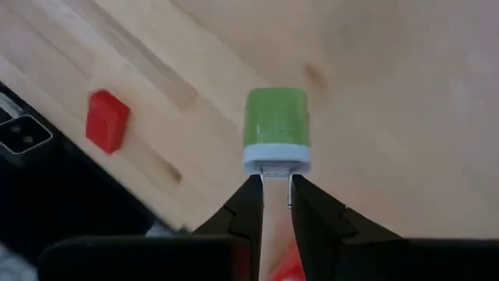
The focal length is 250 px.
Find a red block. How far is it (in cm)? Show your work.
Location: (107, 110)
Edge pixels: (87, 116), (125, 126)
Size in the image = √((125 − 87)² + (126 − 116)²) = 39 px
Actual size ≈ 3.9 cm
Depth = focal length × actual size ÷ size in the image = 250 × 3.9 ÷ 39 = 25.0 cm
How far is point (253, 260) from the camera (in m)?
0.065
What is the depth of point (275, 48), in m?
0.166
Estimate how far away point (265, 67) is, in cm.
17.4
